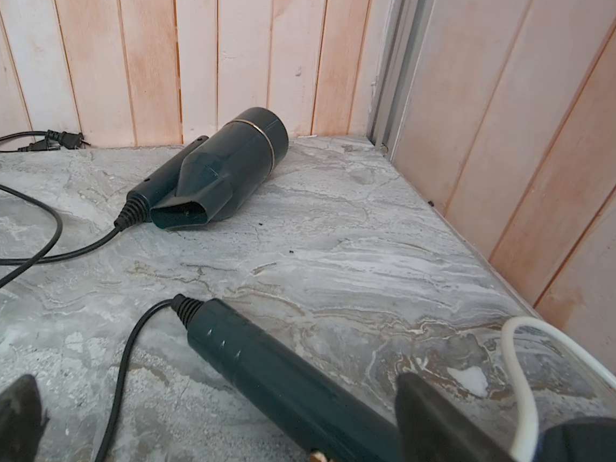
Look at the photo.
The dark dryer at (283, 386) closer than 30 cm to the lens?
Yes.
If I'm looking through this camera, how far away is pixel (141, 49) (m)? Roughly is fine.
Approximately 0.40 m.
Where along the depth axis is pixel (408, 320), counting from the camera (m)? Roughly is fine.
Approximately 0.30 m.
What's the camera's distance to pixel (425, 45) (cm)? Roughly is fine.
Approximately 47 cm.
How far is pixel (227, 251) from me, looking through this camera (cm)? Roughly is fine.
Approximately 32 cm.
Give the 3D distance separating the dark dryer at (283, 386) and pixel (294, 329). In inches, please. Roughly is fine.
Approximately 3 in.
